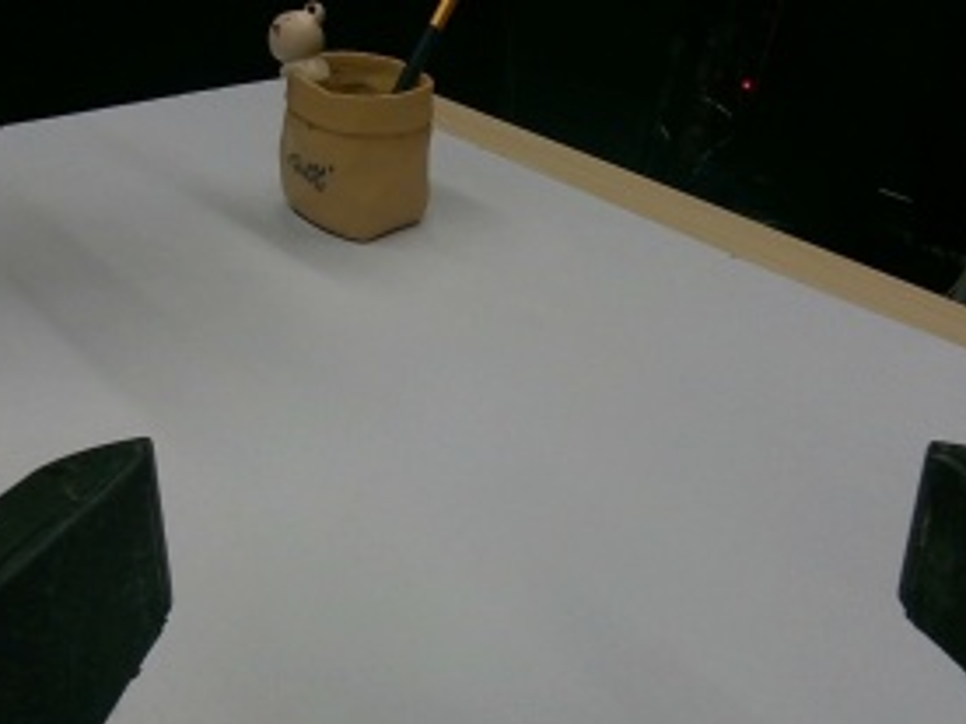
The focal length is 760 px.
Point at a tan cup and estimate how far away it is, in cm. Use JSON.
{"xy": [358, 127], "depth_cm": 36.6}
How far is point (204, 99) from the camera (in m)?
0.562
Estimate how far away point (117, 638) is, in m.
0.078
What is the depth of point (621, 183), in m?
0.545
